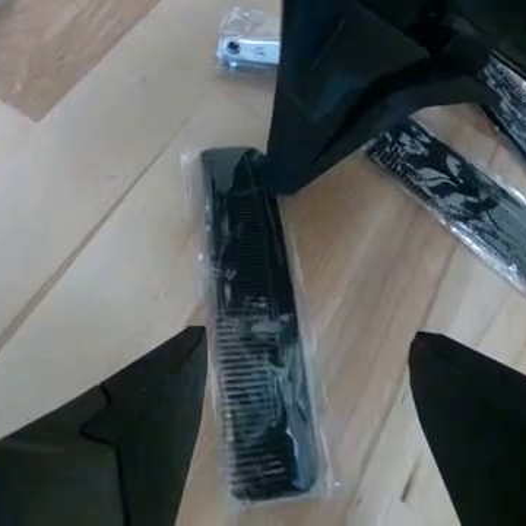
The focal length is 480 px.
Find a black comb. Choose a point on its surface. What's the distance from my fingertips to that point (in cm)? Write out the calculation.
Where the fingertips would meet: pixel (309, 346), depth ≈ 10.9 cm
Black comb: pixel (265, 399), depth ≈ 15.9 cm
Ahead = object depth − fingertip depth = 15.9 − 10.9 = 5.0 cm
Right of the fingertips ≈ -1.0 cm
Down from the fingertips ≈ 2.6 cm
Total distance = √(ahead² + right² + down²) = √(5.0² + (-1.0)² + 2.6²) = 5.7 cm
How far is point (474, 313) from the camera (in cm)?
18.7
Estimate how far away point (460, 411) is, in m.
0.083
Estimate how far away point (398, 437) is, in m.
0.164
